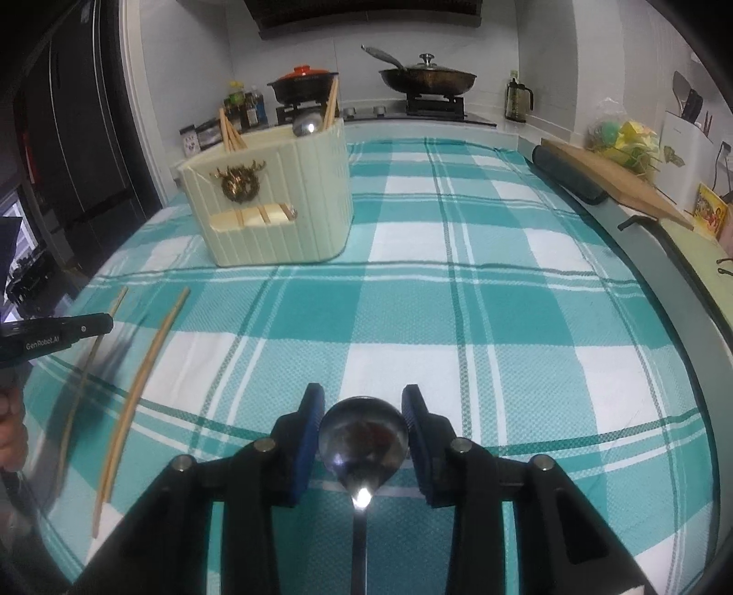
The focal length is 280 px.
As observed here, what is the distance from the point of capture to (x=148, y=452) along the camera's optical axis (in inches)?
5.53

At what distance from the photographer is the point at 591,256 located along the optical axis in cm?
24.7

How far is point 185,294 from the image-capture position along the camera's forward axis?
0.257 metres

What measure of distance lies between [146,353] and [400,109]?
1041mm

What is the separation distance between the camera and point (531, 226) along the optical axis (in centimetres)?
29.3

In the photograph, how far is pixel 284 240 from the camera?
25.3 cm

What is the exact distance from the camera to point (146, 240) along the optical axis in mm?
388

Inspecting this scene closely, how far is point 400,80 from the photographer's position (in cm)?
61.4

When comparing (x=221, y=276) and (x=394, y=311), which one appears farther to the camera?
(x=221, y=276)

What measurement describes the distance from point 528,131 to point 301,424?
0.926 metres

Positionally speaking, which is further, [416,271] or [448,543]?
[416,271]

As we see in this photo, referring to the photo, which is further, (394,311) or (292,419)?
(394,311)

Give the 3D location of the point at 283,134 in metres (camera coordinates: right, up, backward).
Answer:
(-0.094, 0.218, -0.277)

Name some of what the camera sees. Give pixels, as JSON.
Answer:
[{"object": "metal spoon", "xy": [362, 434]}]

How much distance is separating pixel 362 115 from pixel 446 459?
0.855 meters

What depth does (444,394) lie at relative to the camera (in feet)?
0.538

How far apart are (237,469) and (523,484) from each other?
0.086 metres

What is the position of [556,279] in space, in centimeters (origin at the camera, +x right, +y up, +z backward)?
(18.9, 3.6, -22.5)
